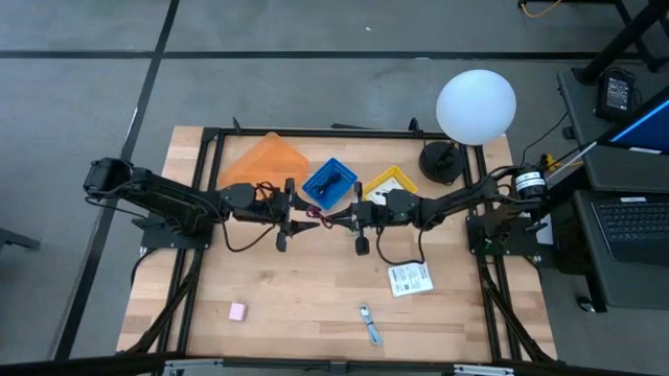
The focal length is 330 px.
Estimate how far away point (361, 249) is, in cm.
81.7
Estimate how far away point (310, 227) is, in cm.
82.1
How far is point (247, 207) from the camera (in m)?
0.749
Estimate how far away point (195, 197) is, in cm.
77.5
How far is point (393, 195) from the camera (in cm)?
77.9
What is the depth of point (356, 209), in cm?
85.5
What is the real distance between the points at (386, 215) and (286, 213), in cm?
24.8
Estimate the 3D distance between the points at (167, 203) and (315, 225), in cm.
39.2
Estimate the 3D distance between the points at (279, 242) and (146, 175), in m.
0.319
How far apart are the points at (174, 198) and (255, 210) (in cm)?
18.1
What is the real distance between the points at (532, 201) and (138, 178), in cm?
81.7
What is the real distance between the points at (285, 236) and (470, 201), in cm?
42.2
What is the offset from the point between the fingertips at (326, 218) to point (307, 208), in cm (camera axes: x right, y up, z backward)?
-4.7, 2.9, 3.0
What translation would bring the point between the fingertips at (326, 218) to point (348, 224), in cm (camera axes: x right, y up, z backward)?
5.6, -1.1, 2.7
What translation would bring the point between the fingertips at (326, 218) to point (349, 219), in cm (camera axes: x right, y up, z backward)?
5.9, 0.0, 2.8
